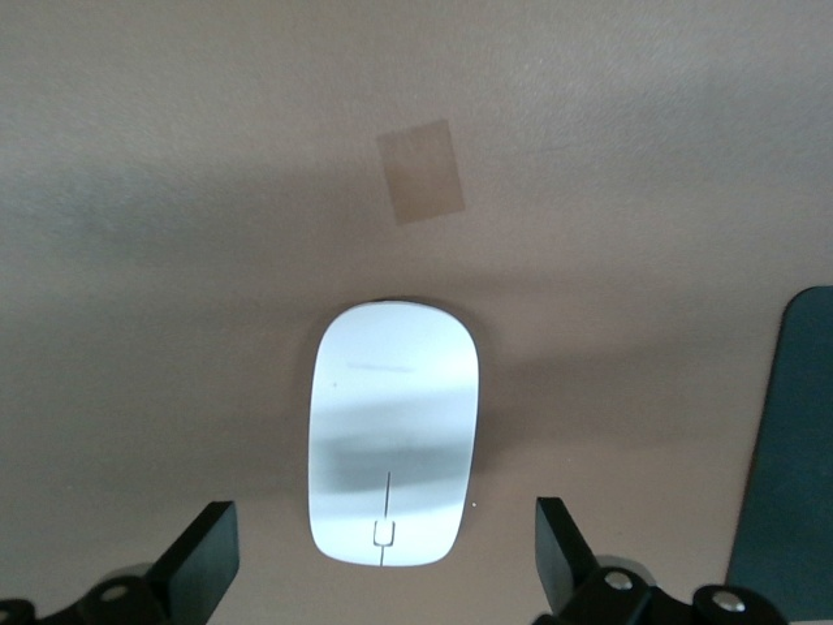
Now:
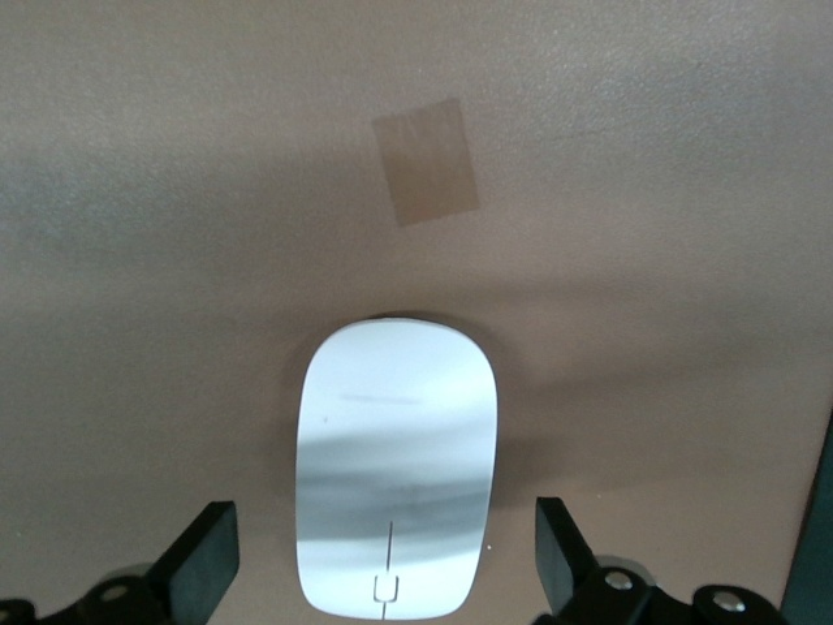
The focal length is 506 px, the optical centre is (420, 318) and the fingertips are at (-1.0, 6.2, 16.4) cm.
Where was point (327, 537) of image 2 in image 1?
[335, 490]
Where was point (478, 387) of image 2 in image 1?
[463, 361]
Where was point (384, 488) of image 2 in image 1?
[383, 448]
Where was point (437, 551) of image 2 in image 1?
[427, 503]
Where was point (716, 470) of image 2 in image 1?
[671, 439]
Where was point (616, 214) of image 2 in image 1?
[579, 215]
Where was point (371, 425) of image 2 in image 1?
[373, 390]
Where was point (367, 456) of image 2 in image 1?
[369, 419]
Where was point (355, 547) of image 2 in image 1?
[358, 499]
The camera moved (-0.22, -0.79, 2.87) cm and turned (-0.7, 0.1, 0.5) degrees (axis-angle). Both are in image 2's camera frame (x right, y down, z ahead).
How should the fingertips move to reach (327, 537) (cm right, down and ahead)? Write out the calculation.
In image 1: (335, 490)
Lens distortion: small
Corrected for the turn = (335, 490) rotated by (0.7, -0.1, -0.5) degrees = (336, 484)
Parallax in y = 484 - 537 = -53 px
Pixels from centre = 484 - 318 = 166 px
Depth = (focal length × move down - pixels from centre × move ahead) / parallax = (506 × (-0.79) - 166 × 2.87) / (-53) = (-399.74 - 476.42) / (-53) = -876.16 / (-53) = 16.5 cm
Right of the camera = (x - centre x) × depth / focal length = (327 - 420) × 16.5 / 506 = -3.0 cm
Down from the camera = (y - centre y) × depth / focal length = (537 - 318) × 16.5 / 506 = 7.1 cm
Offset = (right, down, depth) - fingertips = (-3.0, 7.1, 16.5) - (-1.0, 6.2, 16.4) = (-2.0, 0.9, 0.1) cm
Between the fingers? maybe
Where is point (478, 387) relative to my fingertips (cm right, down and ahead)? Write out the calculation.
In image 1: (463, 361)
Lens distortion: small
Corrected for the turn = (463, 361) rotated by (0.7, -0.1, -0.5) degrees = (462, 354)
Parallax in y = 354 - 387 = -33 px
Pixels from centre = 354 - 318 = 36 px
Depth = (focal length × move down - pixels from centre × move ahead) / parallax = (506 × (-0.79) - 36 × 2.87) / (-33) = (-399.74 - 103.32) / (-33) = -503.06 / (-33) = 15.2 cm
Right of the camera = (x - centre x) × depth / focal length = (478 - 420) × 15.2 / 506 = 1.7 cm
Down from the camera = (y - centre y) × depth / focal length = (387 - 318) × 15.2 / 506 = 2.1 cm
Offset = (right, down, depth) - fingertips = (1.7, 2.1, 15.2) - (-1.0, 6.2, 16.4) = (2.7, -4.1, -1.2) cm
Between the fingers? no
